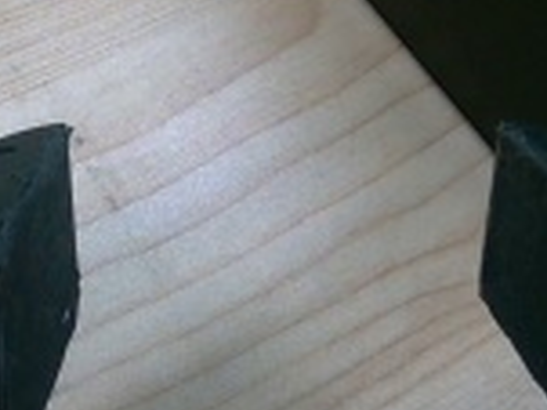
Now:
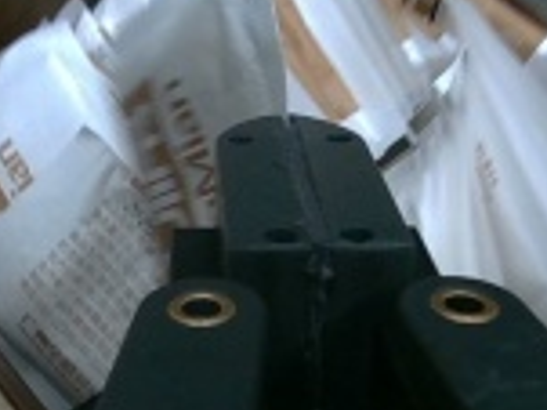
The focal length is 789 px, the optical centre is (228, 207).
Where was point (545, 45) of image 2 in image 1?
out of view
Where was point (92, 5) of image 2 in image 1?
out of view
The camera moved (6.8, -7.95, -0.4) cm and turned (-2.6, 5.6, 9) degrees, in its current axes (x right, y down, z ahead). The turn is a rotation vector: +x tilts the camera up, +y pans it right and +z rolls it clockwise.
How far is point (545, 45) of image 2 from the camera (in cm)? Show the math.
Same point in image 1: out of view, so can't triangulate
Estimated depth ≈ 16.0 cm
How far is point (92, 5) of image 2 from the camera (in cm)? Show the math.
Same point in image 1: out of view, so can't triangulate
Estimated depth ≈ 17.2 cm
